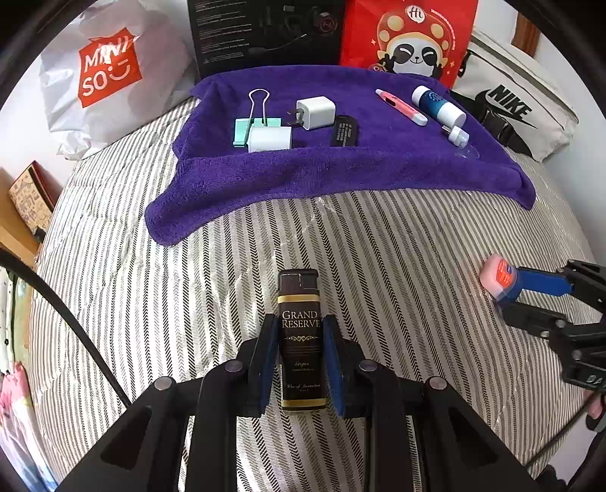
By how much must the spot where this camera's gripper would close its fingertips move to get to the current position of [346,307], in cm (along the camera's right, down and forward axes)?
(2.8, -0.9, 0.1)

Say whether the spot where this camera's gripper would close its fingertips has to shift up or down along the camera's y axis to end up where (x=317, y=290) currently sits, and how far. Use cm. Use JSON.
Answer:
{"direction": "up", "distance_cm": 1.9}

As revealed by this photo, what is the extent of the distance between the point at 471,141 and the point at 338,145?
0.674ft

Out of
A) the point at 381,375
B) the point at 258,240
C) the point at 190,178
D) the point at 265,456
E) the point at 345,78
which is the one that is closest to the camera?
the point at 381,375

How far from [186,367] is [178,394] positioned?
54 mm

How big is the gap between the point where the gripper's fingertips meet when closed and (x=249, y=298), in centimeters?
3.3

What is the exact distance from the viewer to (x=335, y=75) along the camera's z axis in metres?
0.234

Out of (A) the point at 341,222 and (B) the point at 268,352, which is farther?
(A) the point at 341,222

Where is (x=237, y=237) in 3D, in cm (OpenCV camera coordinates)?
(-4.1, -1.7, 15.1)

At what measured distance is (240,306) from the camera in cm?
13.1

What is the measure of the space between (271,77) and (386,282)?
0.278m

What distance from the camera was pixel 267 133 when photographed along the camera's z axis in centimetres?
15.3

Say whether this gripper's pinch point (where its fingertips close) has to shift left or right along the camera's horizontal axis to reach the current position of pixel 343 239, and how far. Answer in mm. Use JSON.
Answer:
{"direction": "right", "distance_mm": 30}

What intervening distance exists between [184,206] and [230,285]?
6.0 centimetres

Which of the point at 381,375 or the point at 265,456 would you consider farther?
the point at 265,456

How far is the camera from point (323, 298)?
0.440 feet

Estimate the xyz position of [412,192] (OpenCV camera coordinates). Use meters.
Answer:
(0.095, -0.059, 0.172)

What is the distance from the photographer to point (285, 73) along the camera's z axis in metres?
0.225

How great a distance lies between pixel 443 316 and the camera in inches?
5.04

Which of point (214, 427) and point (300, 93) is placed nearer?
point (214, 427)

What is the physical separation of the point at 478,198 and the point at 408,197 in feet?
0.308

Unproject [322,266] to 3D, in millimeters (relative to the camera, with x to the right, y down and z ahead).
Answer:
(14, 2, 143)

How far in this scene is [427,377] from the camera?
0.366 ft

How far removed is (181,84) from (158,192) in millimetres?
200

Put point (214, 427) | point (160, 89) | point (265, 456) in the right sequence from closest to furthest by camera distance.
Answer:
1. point (214, 427)
2. point (265, 456)
3. point (160, 89)

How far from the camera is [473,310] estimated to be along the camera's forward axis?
129 millimetres

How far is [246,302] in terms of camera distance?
13.3 cm
